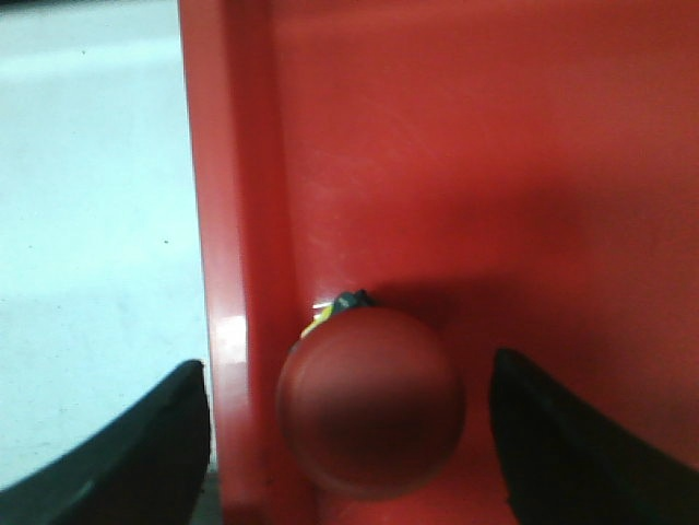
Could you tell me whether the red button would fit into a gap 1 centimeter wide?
No.

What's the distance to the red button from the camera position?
Close to 10.9 centimeters.

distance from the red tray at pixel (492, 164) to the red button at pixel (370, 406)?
That's roughly 10.6 centimeters.

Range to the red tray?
Somewhere near 18.4 centimeters.

